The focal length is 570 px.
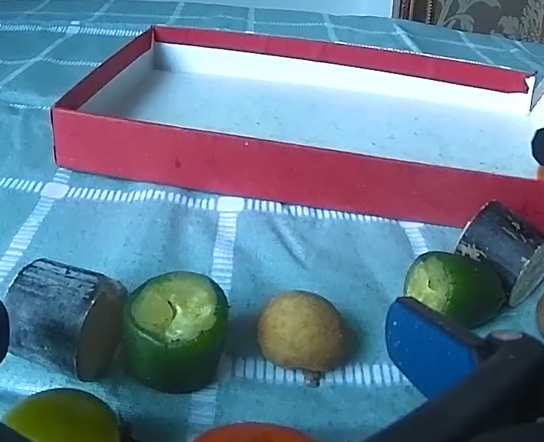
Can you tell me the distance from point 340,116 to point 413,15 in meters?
0.63

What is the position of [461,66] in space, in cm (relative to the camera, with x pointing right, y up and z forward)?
(15.1, 11.7, 42.4)

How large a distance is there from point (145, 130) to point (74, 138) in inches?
1.54

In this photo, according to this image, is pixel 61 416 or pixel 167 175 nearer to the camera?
pixel 61 416

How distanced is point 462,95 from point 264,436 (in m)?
0.36

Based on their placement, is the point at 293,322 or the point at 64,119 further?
the point at 64,119

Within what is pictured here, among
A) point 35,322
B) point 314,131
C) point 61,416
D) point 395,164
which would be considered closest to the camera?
point 61,416

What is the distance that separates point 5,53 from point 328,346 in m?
0.42

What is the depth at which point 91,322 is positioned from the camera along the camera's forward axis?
6.32 inches

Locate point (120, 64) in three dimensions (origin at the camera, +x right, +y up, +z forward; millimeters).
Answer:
(-101, 105, 367)

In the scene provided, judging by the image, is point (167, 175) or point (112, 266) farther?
point (167, 175)

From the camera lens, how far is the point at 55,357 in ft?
0.52

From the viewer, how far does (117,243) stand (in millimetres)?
241

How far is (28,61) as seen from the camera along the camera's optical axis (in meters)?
0.44

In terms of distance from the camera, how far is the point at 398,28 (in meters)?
0.66

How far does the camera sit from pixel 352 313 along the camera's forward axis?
0.22 meters

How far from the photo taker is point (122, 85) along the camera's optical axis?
14.80 inches

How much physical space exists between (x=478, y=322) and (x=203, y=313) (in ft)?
0.36

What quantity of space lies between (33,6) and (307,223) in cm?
55.3

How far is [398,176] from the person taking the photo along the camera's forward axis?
26.6cm

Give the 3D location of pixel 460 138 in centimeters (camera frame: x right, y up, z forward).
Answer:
(13.0, 5.3, 37.6)

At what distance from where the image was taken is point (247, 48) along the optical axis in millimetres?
424

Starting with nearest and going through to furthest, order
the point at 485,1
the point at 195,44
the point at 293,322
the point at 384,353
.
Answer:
the point at 293,322 → the point at 384,353 → the point at 195,44 → the point at 485,1
